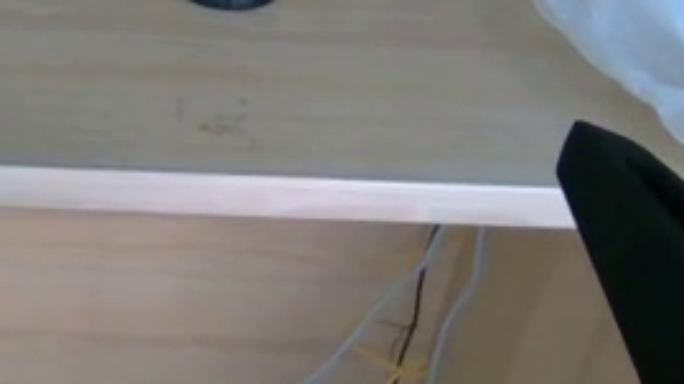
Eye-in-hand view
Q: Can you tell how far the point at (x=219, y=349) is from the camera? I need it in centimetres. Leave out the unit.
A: 106.0
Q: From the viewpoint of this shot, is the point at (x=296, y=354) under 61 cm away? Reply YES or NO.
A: NO
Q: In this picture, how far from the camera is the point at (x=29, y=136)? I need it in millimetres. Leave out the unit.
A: 304
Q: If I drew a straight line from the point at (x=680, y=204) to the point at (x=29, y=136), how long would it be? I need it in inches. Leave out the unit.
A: 9.8
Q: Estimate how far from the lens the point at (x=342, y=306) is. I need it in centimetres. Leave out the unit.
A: 104.1
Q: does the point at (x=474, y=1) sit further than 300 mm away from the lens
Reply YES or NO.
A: YES
